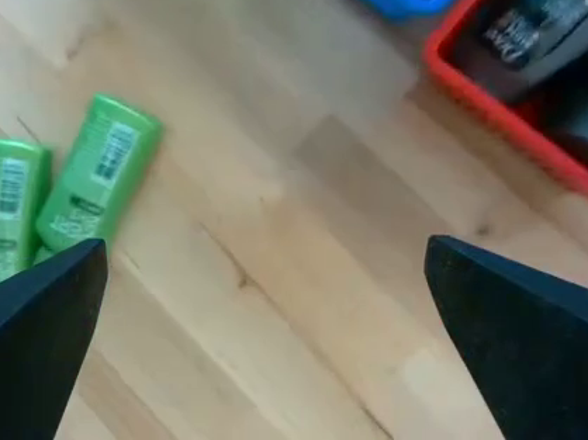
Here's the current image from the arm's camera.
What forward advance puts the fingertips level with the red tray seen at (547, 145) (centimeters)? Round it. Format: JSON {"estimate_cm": 6}
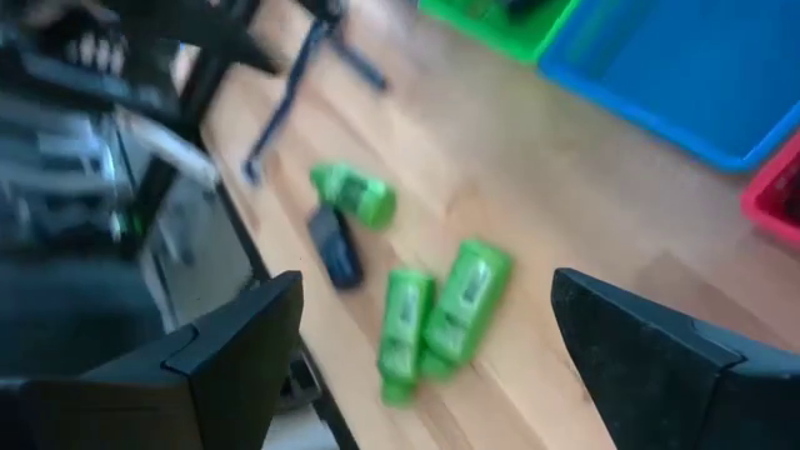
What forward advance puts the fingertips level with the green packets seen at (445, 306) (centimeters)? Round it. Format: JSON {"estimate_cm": 14}
